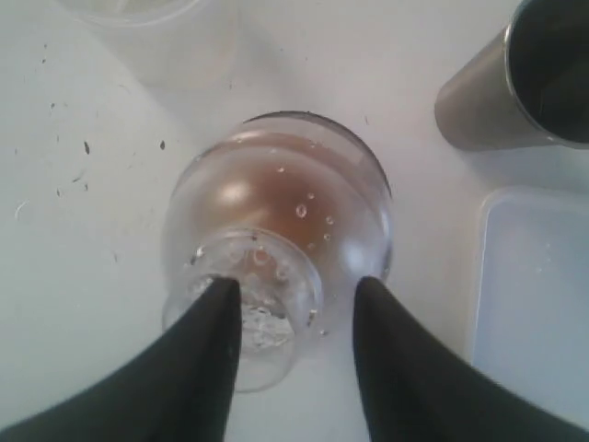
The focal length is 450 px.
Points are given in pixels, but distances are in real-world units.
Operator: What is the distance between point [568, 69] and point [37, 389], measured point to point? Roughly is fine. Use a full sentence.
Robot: As the crow flies, point [568, 69] to point [37, 389] is 417 mm.
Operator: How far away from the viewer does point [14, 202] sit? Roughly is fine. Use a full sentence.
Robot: Looking through the camera, point [14, 202] is about 321 mm away.
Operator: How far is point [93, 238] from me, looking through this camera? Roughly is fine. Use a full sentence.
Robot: The distance from the camera to point [93, 238] is 324 mm.
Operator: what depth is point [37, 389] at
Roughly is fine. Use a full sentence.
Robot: Point [37, 389] appears at a camera distance of 316 mm.
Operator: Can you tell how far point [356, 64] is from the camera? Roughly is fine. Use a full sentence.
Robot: Along the camera's viewing axis, point [356, 64] is 344 mm out.
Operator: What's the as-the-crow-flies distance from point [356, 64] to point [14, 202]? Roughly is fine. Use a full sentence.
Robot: Between point [356, 64] and point [14, 202], the distance is 266 mm.
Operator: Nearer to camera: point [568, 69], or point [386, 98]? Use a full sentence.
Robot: Comparing point [568, 69] and point [386, 98], the smaller distance from the camera belongs to point [568, 69].
